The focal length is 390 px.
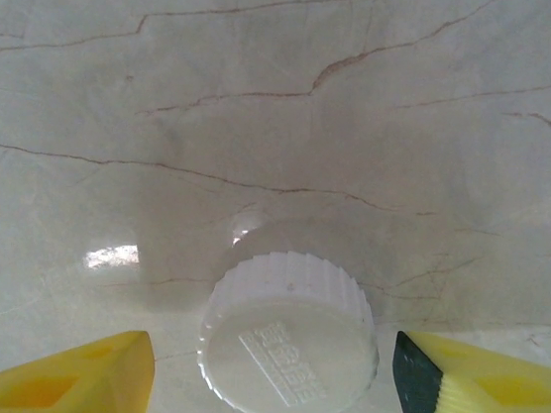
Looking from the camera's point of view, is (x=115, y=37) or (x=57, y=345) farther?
(x=57, y=345)

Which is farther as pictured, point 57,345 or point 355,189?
point 57,345

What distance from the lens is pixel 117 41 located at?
2.89 inches

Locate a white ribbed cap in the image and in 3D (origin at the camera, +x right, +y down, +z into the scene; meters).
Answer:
[286,347], at (0.002, 0.031, 0.086)

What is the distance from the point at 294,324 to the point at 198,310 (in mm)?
30

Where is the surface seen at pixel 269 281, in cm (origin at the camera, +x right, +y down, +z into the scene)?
(-0.1, 1.6, 8.5)

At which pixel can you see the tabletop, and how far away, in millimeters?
(352, 84), 74 millimeters

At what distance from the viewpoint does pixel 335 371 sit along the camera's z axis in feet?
0.287

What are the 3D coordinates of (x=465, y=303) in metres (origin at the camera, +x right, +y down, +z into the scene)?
(0.046, 0.024, 0.095)

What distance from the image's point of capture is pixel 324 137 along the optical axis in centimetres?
7.9

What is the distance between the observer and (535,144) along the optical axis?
0.252 feet

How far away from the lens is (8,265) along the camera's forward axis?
0.326ft

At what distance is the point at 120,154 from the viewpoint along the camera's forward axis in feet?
0.274

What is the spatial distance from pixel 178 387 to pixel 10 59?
95 millimetres

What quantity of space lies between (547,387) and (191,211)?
0.244 ft

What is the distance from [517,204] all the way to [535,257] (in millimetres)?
15

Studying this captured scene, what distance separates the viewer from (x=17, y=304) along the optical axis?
0.345 feet

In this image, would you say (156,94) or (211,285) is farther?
(211,285)

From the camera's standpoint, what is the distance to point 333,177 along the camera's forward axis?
83mm
